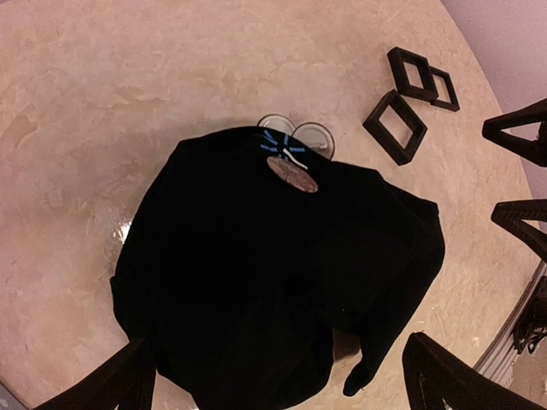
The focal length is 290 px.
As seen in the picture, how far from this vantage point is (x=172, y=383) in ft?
0.69

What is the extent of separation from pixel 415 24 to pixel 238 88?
1.241 feet

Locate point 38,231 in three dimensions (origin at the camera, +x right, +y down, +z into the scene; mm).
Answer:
(-194, 24, 194)

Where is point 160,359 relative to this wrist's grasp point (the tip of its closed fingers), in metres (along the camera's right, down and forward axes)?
(-0.084, 0.065, 0.098)

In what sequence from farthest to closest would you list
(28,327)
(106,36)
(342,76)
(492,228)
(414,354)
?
(492,228), (342,76), (106,36), (28,327), (414,354)

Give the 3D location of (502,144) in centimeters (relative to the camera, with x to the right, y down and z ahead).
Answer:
(18.4, -4.5, 18.6)

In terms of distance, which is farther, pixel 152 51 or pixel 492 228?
pixel 492 228

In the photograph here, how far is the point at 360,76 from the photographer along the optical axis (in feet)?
1.11

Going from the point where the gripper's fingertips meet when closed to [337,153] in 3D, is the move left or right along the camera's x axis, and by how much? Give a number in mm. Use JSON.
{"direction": "right", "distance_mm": 67}

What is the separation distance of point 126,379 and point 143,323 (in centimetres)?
13.6

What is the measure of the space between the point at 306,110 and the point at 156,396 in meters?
0.31

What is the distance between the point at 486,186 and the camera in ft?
1.34

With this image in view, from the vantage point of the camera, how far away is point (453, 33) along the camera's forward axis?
1.553 ft

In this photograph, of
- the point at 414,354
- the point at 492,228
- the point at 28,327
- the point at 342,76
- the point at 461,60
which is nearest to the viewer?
the point at 414,354

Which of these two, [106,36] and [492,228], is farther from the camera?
[492,228]

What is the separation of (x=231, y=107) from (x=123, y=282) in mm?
182

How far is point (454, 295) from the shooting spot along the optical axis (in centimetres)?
33.9

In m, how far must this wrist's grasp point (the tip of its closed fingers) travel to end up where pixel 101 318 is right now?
0.18

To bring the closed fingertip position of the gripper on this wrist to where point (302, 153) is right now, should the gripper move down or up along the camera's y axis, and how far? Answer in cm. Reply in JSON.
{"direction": "up", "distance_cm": 9.5}

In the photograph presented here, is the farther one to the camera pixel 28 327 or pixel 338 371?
pixel 338 371

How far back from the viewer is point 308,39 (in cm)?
32.2

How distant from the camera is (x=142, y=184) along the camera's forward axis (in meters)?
0.23

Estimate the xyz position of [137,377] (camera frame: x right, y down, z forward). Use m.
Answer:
(-0.045, 0.058, 0.081)

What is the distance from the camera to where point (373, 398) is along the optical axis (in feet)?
0.89

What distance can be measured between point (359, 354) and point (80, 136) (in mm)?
339

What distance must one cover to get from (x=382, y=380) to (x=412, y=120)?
1.041 feet

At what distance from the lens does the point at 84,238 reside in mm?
209
